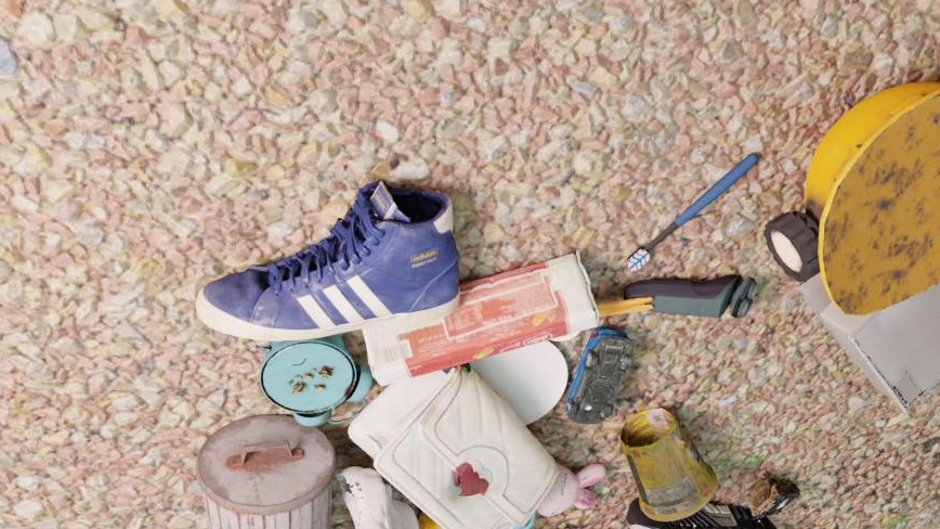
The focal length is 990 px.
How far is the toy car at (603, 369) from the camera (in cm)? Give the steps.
Edge pixels: (619, 329), (580, 423)
Real size parallel to the image plane ≈ 11.0 cm
Apparent size = √((619 − 580)² + (423 − 329)²) = 102 px
Depth = focal length × real size ÷ apparent size = 990 × 11.0 ÷ 102 = 106.8 cm
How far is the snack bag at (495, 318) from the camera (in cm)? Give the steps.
Edge pixels: (367, 353), (591, 290)
Real size parallel to the image plane ≈ 22.6 cm
Apparent size = √((591 − 367)² + (353 − 290)²) = 233 px
Depth = focal length × real size ÷ apparent size = 990 × 22.6 ÷ 233 = 96.0 cm
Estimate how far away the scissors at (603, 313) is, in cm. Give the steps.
Edge pixels: (551, 340), (652, 301)
Real size parallel to the image plane ≈ 11.2 cm
Apparent size = √((652 − 551)² + (340 − 301)²) = 108 px
Depth = focal length × real size ÷ apparent size = 990 × 11.2 ÷ 108 = 102.7 cm
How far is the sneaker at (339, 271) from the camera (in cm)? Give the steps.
Edge pixels: (196, 302), (458, 254)
Real size parallel to the image plane ≈ 23.3 cm
Apparent size = √((458 − 196)² + (302 − 254)²) = 266 px
Depth = focal length × real size ÷ apparent size = 990 × 23.3 ÷ 266 = 86.7 cm
